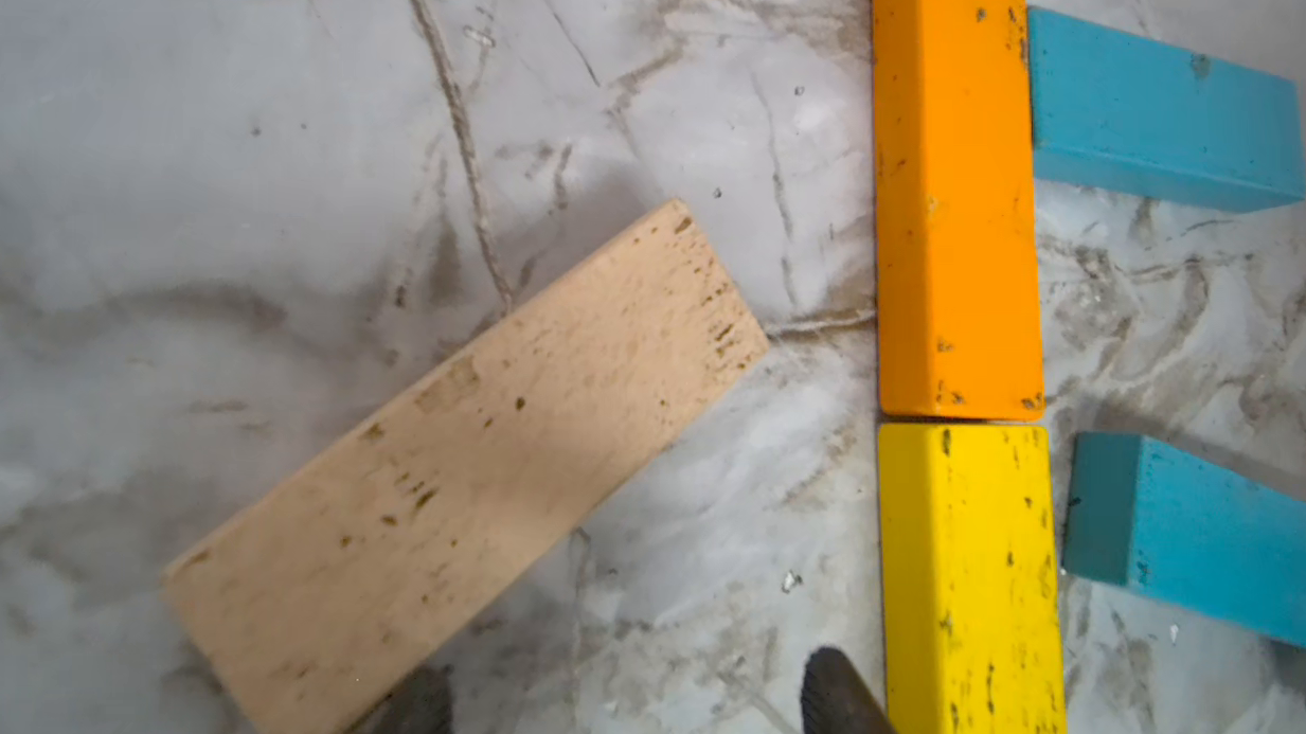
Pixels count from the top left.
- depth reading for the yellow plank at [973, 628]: 126 millimetres
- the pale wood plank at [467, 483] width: 29 millimetres
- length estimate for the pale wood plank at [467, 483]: 88 millimetres
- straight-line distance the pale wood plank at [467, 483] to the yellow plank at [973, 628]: 93 millimetres
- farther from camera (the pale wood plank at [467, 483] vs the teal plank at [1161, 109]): the teal plank
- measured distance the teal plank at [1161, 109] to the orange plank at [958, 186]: 64 millimetres
